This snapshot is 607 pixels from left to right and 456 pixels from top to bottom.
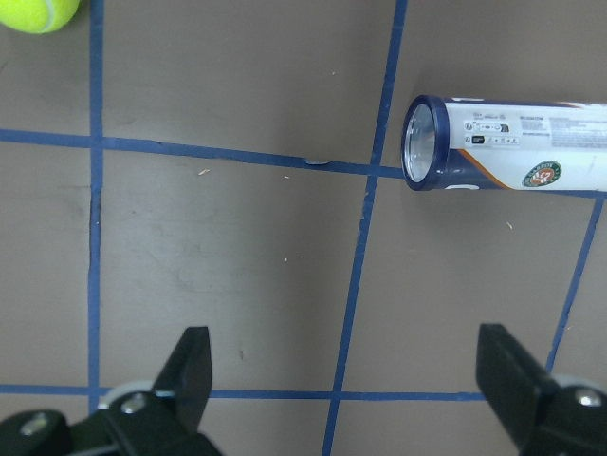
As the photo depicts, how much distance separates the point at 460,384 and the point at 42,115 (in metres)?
0.474

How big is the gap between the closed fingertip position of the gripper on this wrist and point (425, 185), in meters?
0.214

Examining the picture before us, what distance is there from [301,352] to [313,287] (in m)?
0.071

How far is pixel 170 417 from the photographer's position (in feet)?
0.317

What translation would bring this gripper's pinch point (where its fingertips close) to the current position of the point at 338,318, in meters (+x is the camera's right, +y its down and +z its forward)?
(0.015, 0.052, 0.278)

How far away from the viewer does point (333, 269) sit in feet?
1.383

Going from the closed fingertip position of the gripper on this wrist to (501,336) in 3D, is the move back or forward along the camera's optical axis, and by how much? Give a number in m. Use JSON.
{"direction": "back", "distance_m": 0.028}

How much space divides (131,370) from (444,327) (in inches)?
12.29

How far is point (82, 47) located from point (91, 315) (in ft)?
0.749

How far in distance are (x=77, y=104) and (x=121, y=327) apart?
0.651ft

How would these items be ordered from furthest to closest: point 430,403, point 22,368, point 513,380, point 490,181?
point 430,403 → point 22,368 → point 490,181 → point 513,380

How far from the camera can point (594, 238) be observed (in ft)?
1.490

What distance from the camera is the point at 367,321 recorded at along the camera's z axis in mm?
443

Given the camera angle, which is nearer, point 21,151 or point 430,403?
point 21,151

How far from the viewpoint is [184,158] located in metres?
0.374

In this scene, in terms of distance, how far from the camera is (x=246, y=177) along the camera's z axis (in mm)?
386

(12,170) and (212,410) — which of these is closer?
(12,170)

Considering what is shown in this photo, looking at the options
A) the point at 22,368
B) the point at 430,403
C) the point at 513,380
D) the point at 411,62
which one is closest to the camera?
the point at 513,380

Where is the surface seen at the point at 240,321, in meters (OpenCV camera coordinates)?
(-0.068, 0.091, 0.423)

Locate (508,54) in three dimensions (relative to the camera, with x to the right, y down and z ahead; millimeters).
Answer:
(174, -151, 389)

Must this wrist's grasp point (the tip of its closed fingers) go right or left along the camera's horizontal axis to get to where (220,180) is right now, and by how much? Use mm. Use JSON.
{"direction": "left", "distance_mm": 90}

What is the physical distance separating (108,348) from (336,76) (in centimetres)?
32.0

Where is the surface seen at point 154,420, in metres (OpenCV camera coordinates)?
(-0.033, 0.041, 0.094)

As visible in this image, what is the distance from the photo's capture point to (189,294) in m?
0.408

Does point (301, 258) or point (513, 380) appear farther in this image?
point (301, 258)

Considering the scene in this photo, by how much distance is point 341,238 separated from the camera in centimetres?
41.4

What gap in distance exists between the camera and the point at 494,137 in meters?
0.331
